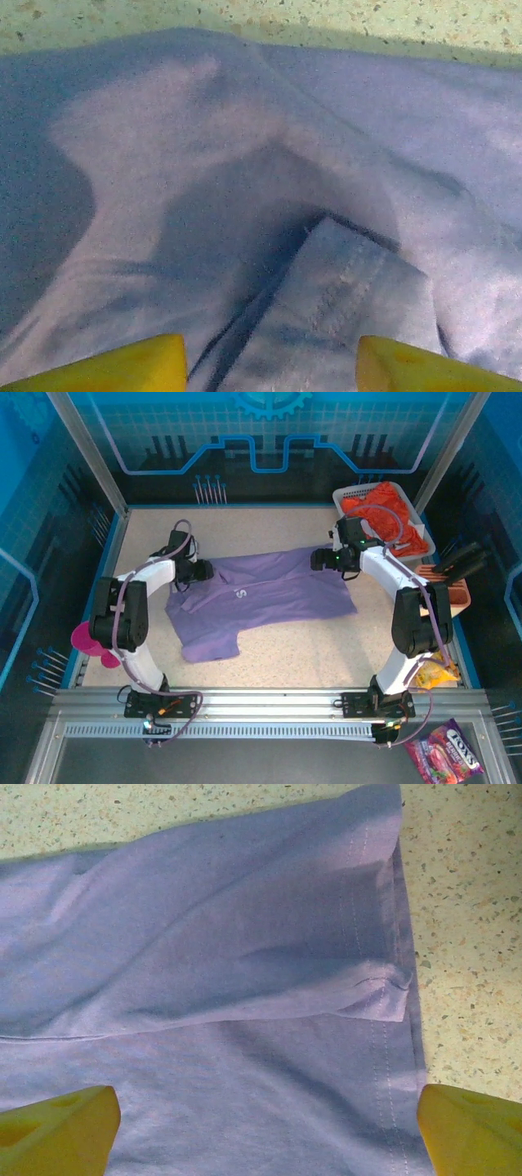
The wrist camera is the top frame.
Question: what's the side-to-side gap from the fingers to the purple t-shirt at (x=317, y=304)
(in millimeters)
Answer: 13 right

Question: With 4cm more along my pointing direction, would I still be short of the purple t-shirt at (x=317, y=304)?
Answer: No

